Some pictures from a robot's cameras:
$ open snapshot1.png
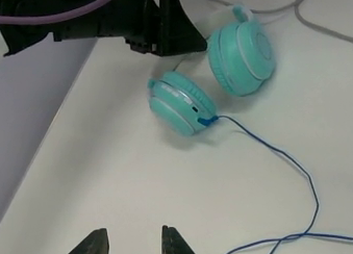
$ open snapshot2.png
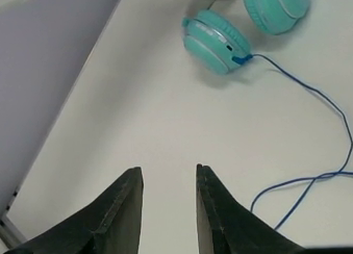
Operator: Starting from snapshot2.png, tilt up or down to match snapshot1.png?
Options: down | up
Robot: up
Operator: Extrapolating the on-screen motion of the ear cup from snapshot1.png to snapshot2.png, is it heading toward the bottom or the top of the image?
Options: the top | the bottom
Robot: the top
